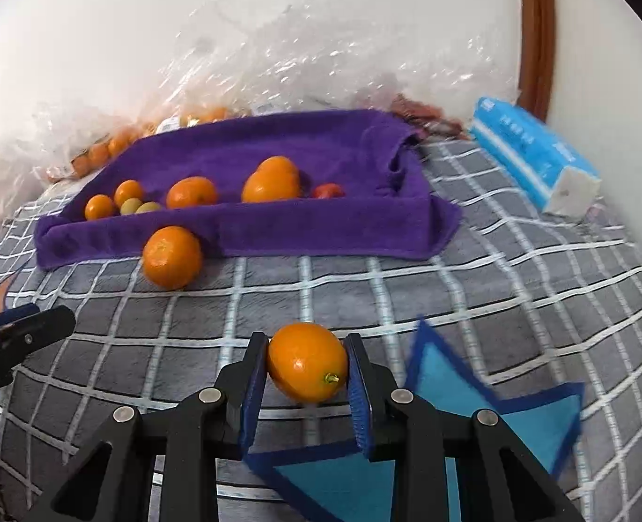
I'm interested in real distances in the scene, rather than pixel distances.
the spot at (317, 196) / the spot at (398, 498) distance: 0.183 m
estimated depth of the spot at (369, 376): 0.086 m
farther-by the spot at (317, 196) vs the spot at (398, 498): 0.155 m
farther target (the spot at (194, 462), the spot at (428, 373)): the spot at (428, 373)
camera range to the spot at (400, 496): 0.044 m
